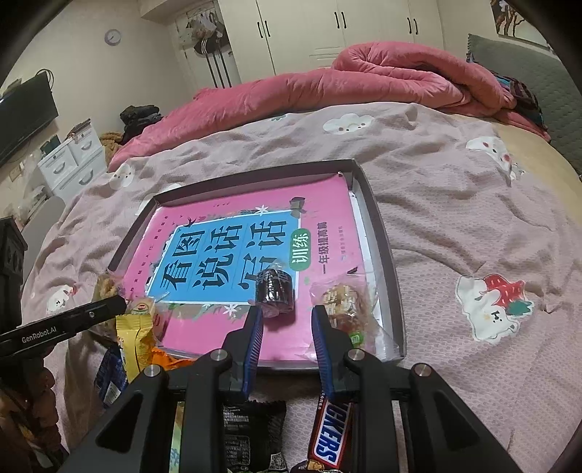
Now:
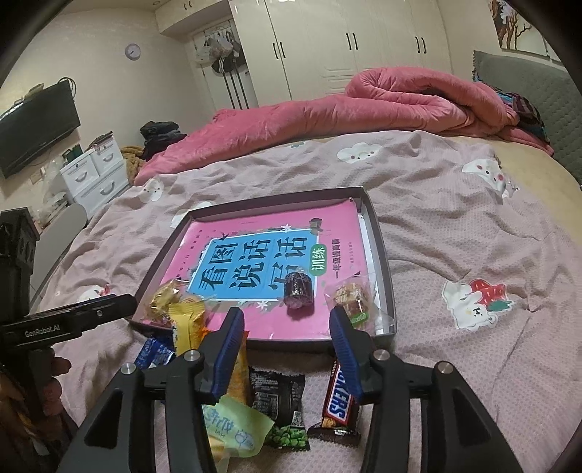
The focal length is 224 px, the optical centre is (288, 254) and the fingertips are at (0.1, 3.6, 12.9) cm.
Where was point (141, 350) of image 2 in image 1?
[100, 364]
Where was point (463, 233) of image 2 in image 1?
[475, 218]
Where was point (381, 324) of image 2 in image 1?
[385, 343]
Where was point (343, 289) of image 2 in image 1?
[332, 293]
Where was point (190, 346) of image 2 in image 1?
[138, 370]
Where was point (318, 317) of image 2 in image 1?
[300, 327]
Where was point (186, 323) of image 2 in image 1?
[133, 342]
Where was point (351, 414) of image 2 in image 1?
[343, 458]
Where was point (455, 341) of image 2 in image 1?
[475, 358]
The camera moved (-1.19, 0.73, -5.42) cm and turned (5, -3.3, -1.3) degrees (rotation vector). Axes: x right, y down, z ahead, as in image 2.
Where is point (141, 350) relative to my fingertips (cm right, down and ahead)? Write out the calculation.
Match in image 1: (100, 364)
Lens distortion: too large to triangulate
Depth: about 19.1 cm
Right of the camera: about -16.2 cm
Down from the camera: about 10.6 cm
Offset = (right, down, depth) - fingertips = (-16.2, 10.6, 19.1) - (0.1, 3.6, 12.9) = (-16.3, 7.0, 6.2) cm
Between the fingers? no
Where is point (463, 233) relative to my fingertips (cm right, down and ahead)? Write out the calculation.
Match in image 1: (475, 218)
Lens distortion: too large to triangulate
Depth: about 22.1 cm
Right of the camera: about 22.5 cm
Down from the camera: about -2.7 cm
Offset = (right, down, depth) - fingertips = (22.5, -2.7, 22.1) - (0.1, 3.6, 12.9) = (22.4, -6.3, 9.2) cm
Between the fingers? no
